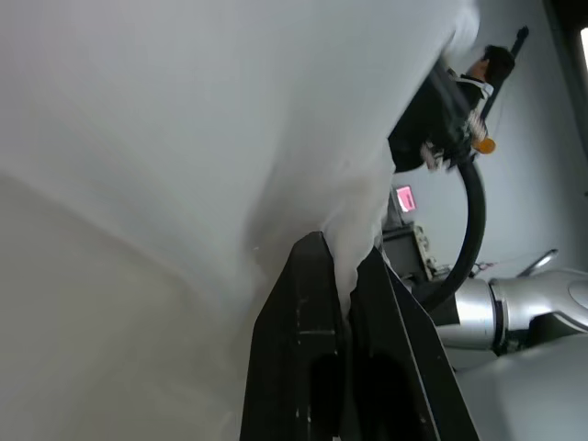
Question: camera to the spot at pixel [362, 145] distance pls
Answer: 8.8 cm

Question: If you measured straight from the spot at pixel [540, 332] to the spot at pixel [362, 145] with a ruler, what would you get?
Answer: 28.0 cm

Question: What is the distance between the camera and the spot at pixel [302, 296]?
Answer: 6.6 cm

Question: Of the spot at pixel [540, 332] and the spot at pixel [378, 283], which is a longer way from the camera?
Answer: the spot at pixel [540, 332]

Question: The spot at pixel [378, 283] to the spot at pixel [302, 296], how far?
Answer: 1.4 cm

